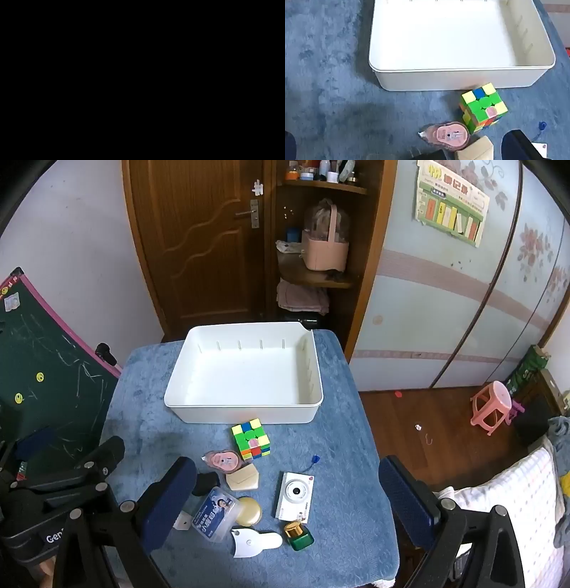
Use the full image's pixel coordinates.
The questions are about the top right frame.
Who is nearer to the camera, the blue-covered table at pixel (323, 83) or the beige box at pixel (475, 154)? The beige box
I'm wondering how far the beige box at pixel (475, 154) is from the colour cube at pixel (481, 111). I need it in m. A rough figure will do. 0.07 m
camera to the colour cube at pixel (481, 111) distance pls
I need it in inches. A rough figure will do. 14 in
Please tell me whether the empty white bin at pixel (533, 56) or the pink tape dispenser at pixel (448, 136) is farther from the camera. The empty white bin
